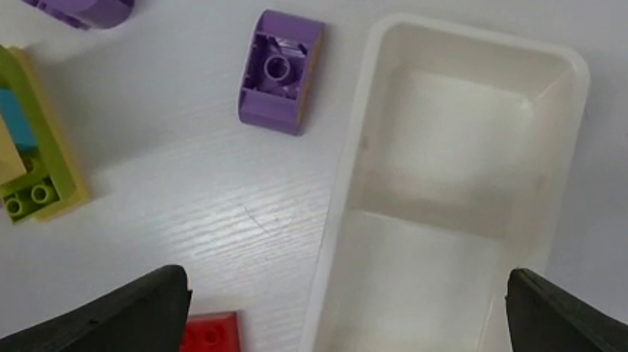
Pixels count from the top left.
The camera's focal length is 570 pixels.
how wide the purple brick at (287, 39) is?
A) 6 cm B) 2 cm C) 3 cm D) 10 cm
C) 3 cm
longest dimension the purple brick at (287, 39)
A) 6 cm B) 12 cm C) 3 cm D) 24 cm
A) 6 cm
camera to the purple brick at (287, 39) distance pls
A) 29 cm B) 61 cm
A) 29 cm
